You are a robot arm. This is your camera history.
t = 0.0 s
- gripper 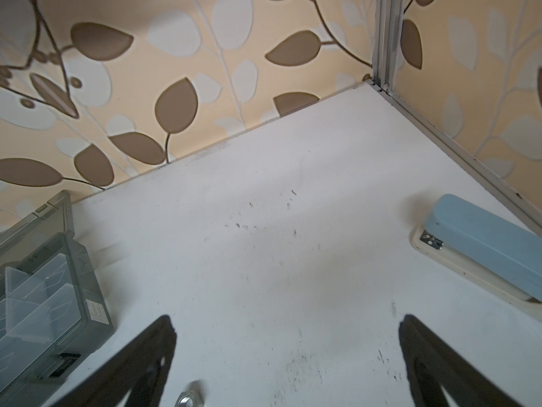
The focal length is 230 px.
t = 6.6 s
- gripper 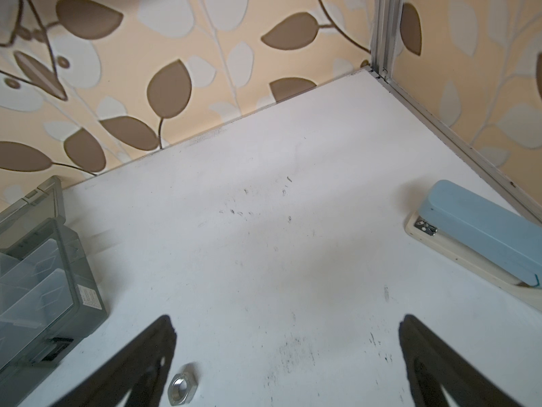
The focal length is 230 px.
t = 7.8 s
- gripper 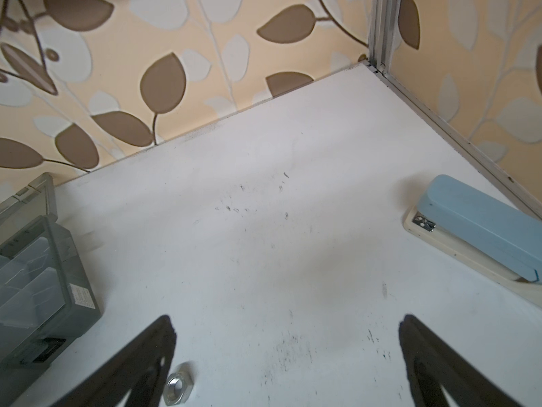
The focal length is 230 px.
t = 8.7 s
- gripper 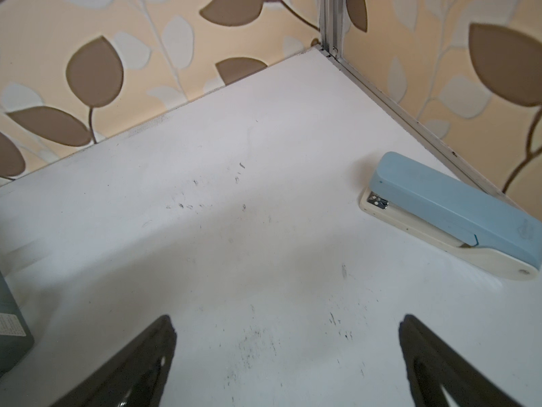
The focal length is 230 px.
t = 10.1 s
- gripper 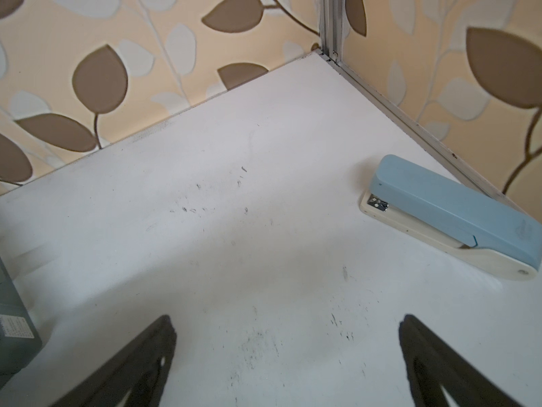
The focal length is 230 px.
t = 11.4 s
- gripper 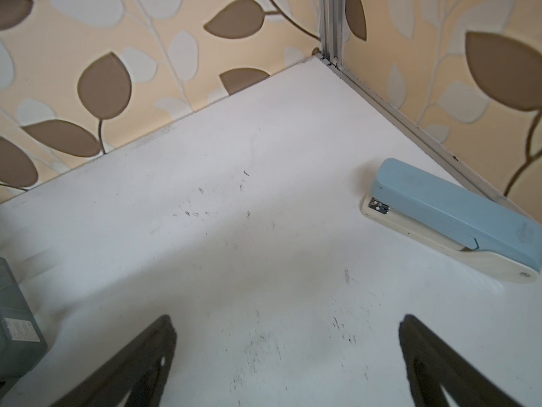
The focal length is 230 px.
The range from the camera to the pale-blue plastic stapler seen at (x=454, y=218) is 0.188 m.
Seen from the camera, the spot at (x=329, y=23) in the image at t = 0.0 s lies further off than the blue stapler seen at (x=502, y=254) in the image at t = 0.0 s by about 0.241 m.
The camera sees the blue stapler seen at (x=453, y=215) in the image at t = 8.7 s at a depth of 0.186 m.
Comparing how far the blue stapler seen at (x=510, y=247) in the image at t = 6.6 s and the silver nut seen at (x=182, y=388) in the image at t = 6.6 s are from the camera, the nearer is the blue stapler.
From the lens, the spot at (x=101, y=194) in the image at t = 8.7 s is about 0.375 m away.
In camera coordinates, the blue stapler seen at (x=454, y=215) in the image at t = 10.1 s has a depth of 0.187 m.
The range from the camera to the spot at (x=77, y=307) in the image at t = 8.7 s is 0.285 m.
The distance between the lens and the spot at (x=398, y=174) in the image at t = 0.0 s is 0.322 m.
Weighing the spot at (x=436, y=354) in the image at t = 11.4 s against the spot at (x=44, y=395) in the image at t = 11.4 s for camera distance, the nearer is the spot at (x=436, y=354) in the image at t = 11.4 s.
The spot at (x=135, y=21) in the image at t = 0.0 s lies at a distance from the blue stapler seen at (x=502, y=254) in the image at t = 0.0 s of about 0.547 m.
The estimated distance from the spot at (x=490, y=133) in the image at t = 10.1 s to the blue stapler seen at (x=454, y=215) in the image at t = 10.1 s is 0.180 m.
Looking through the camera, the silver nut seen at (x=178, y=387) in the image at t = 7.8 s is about 0.240 m away.
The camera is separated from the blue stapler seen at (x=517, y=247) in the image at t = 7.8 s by 0.173 m.
